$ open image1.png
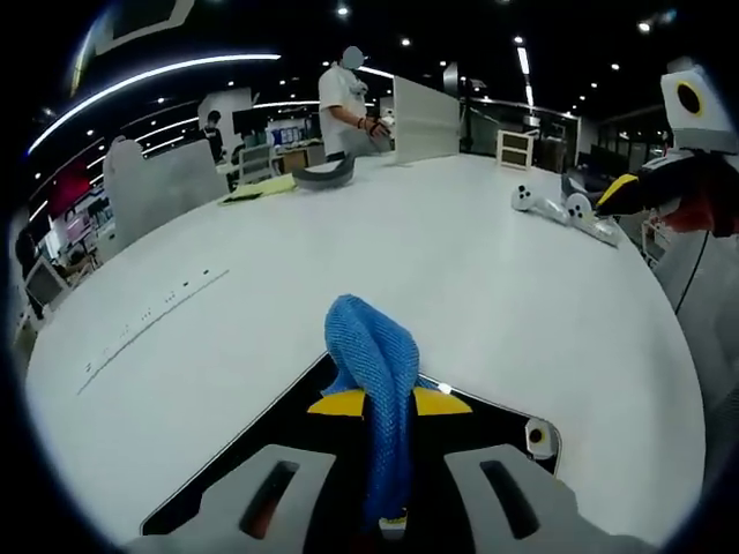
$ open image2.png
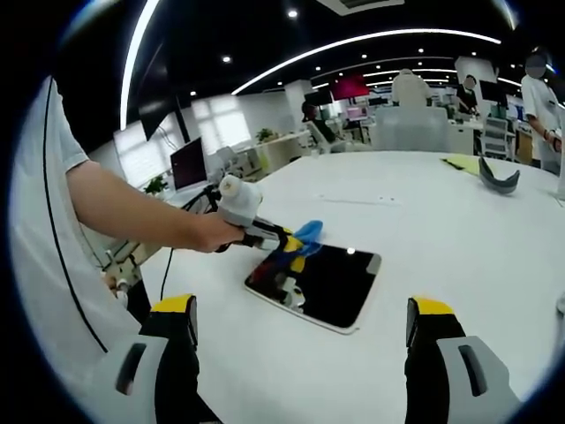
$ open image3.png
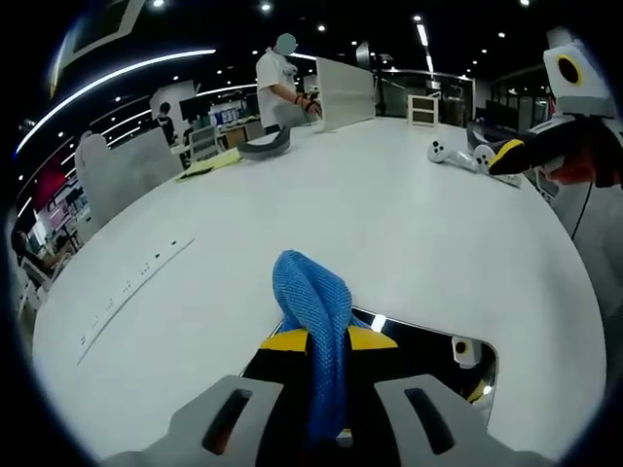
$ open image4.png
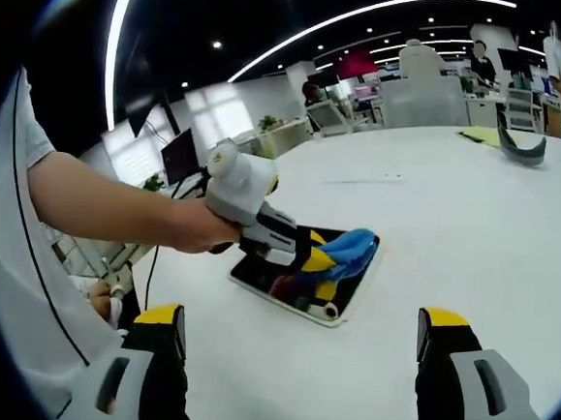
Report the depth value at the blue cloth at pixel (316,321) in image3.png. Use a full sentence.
The blue cloth at pixel (316,321) in image3.png lies at roughly 10.4 cm from the camera.
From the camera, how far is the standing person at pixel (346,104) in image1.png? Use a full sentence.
The estimated depth of the standing person at pixel (346,104) in image1.png from the camera is 113.8 cm.
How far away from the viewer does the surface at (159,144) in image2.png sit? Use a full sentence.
Relative to the camera, the surface at (159,144) in image2.png sits at a depth of 316.7 cm.
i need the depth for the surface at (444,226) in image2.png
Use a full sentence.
The estimated depth of the surface at (444,226) in image2.png from the camera is 30.8 cm.
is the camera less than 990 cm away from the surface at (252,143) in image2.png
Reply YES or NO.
YES
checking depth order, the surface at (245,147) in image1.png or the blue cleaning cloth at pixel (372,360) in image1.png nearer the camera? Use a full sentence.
Checking the surface at (245,147) in image1.png against the blue cleaning cloth at pixel (372,360) in image1.png, the one with less depth is the blue cleaning cloth at pixel (372,360) in image1.png.
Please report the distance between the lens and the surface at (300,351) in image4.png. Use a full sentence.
The camera sees the surface at (300,351) in image4.png at a depth of 18.0 cm.
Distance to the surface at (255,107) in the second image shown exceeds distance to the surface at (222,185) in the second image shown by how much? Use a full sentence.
Seen from the camera, the surface at (255,107) in the second image shown lies further off than the surface at (222,185) in the second image shown by about 460.2 cm.
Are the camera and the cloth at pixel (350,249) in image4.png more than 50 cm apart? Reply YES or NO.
NO
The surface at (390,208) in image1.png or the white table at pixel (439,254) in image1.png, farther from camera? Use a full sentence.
Comparing how far the surface at (390,208) in image1.png and the white table at pixel (439,254) in image1.png are from the camera, the farther is the surface at (390,208) in image1.png.
